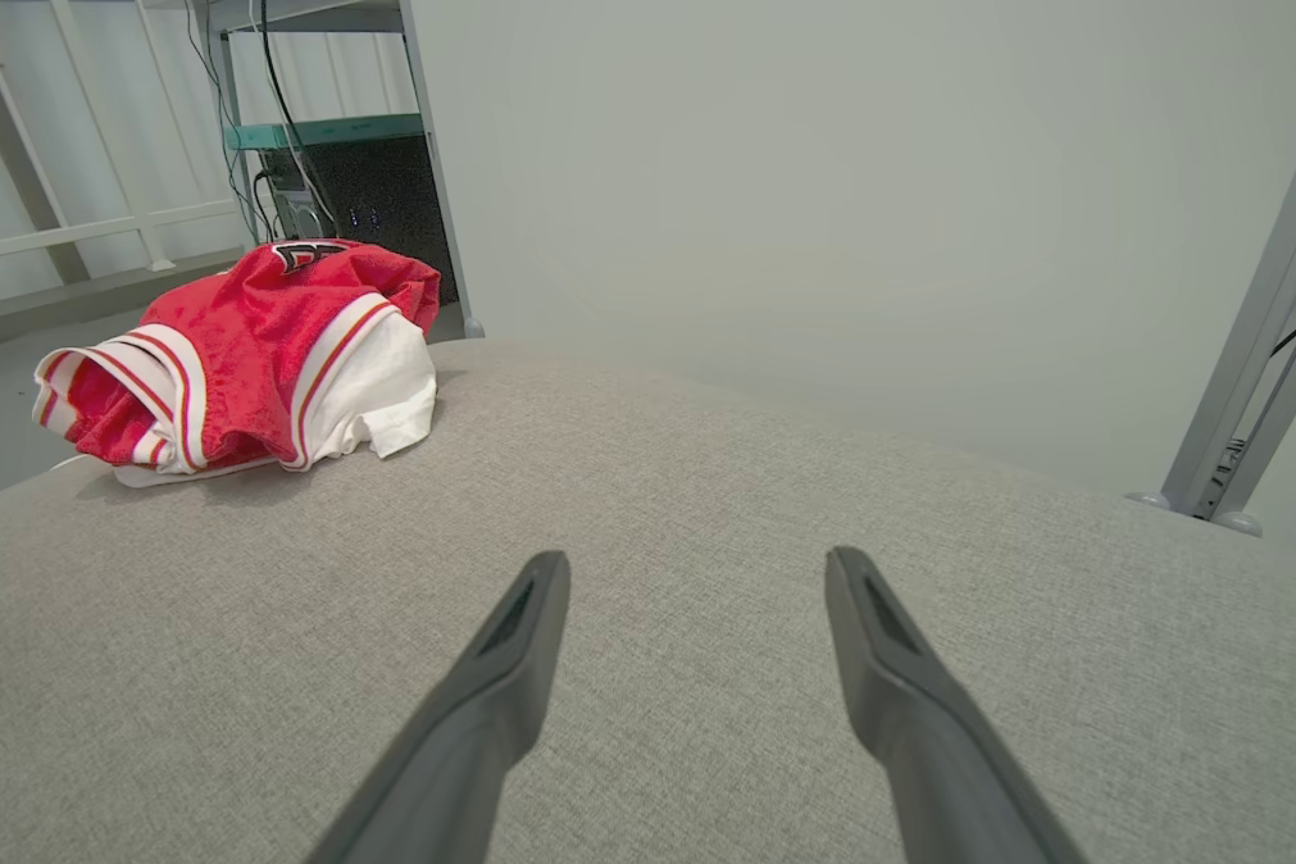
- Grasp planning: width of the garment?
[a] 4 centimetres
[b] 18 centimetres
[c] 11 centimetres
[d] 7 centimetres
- [c]
